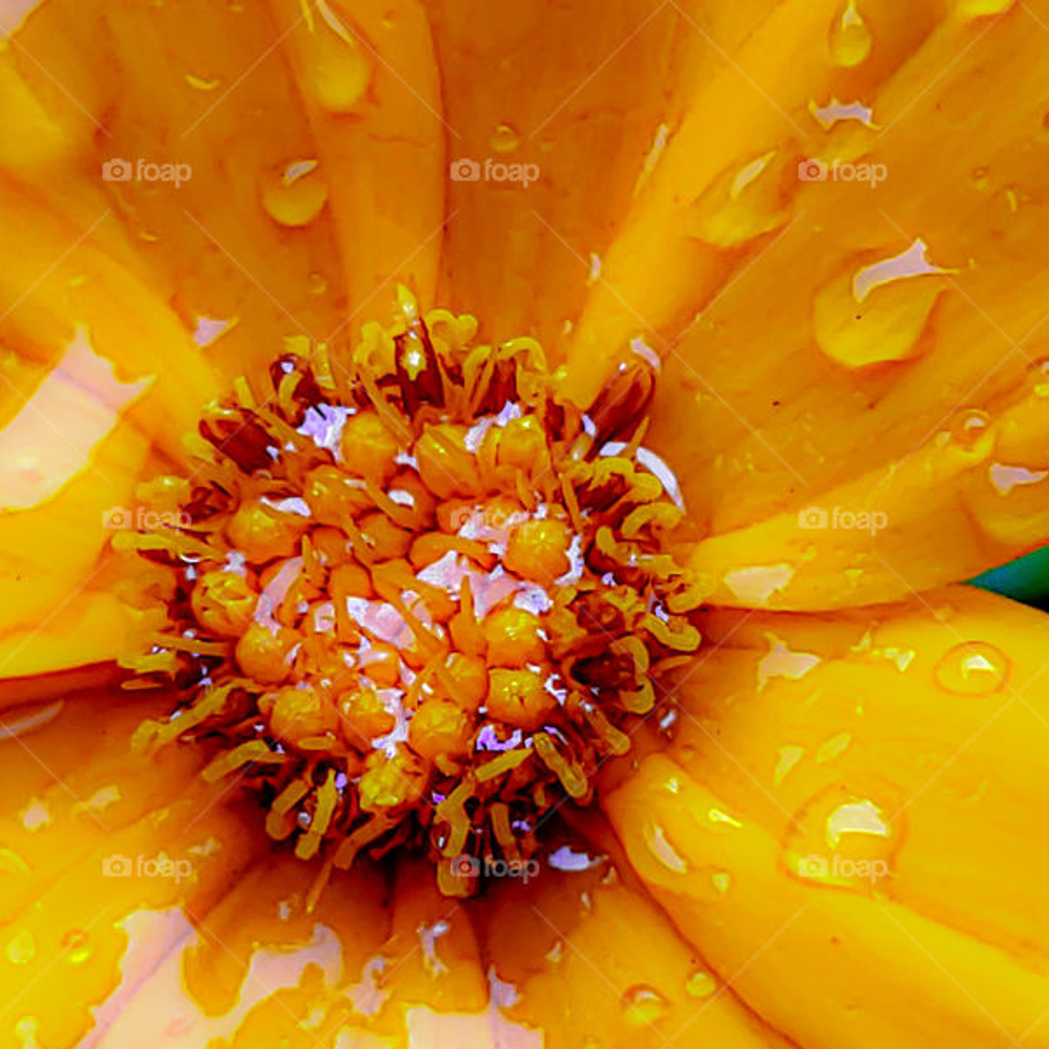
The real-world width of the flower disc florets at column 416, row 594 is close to 14 mm.
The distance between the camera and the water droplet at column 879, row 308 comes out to 50 mm.
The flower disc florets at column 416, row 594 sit 51 mm from the camera.
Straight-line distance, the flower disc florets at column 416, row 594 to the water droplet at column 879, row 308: 12 mm.
